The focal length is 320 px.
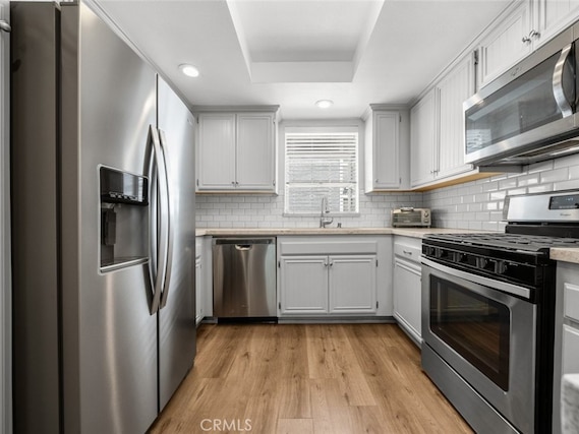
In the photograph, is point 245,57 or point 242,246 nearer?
point 245,57

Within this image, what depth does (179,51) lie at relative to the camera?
7.72ft

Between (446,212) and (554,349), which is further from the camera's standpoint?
(446,212)

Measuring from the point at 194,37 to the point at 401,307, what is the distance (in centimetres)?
262

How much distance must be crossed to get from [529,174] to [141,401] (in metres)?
2.48

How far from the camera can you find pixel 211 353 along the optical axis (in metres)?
2.44

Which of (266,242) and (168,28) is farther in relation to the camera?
(266,242)

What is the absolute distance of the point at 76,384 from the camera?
1082 millimetres

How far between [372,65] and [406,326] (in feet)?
6.99

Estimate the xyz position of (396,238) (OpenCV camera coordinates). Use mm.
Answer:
(981, 195, 2922)

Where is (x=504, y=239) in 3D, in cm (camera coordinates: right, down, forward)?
(108, 11, 158)

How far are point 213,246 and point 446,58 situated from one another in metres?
2.49

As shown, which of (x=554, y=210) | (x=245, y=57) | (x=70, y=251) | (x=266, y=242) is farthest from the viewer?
(x=266, y=242)

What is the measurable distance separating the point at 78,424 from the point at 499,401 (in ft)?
5.21

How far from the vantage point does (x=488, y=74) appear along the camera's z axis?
6.51 ft

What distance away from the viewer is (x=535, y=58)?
1.44 meters

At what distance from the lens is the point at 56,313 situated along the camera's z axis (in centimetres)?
108

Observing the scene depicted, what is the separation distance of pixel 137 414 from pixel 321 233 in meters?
1.99

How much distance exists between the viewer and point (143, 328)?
1.44 meters

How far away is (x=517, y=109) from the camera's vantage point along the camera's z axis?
5.18 ft

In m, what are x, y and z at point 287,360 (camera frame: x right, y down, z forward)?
(-0.01, 1.02, 2.29)

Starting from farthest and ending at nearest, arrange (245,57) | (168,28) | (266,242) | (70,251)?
(266,242)
(245,57)
(168,28)
(70,251)

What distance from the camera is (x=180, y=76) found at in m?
2.77
